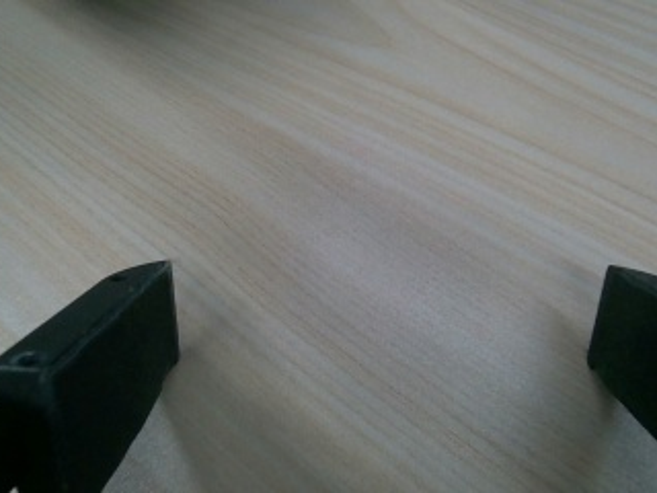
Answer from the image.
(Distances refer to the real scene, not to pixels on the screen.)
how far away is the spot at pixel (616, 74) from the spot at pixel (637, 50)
15 millimeters.

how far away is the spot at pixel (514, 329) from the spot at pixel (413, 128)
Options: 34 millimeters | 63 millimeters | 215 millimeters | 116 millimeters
63 millimeters

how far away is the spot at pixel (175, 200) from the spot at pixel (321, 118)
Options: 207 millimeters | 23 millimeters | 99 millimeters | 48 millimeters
48 millimeters

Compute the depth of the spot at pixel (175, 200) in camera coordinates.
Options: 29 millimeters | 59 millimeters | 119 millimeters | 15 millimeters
119 millimeters

